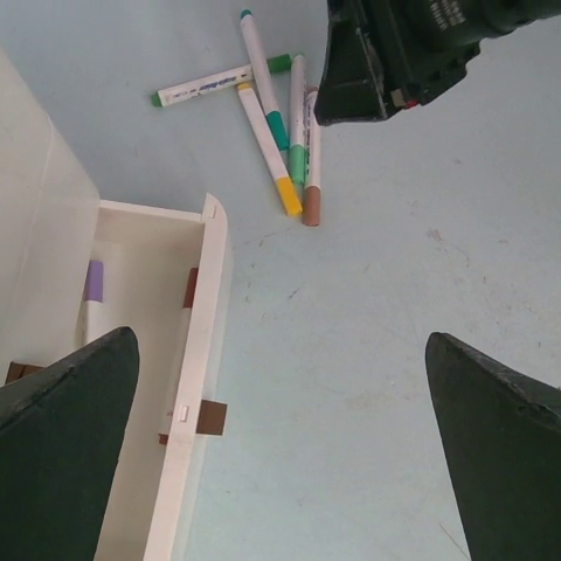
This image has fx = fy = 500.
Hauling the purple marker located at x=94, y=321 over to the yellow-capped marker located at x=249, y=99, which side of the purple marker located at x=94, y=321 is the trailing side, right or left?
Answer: left
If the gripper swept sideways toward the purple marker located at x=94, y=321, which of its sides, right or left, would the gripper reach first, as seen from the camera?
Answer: right
